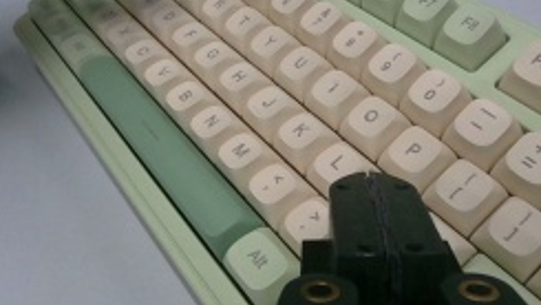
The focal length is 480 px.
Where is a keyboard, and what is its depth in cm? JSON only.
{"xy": [279, 71], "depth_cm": 17.7}
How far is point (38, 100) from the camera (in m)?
0.243
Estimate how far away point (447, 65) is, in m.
0.164
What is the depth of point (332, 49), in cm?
17.5
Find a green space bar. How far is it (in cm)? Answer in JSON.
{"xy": [217, 213], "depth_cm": 15.1}
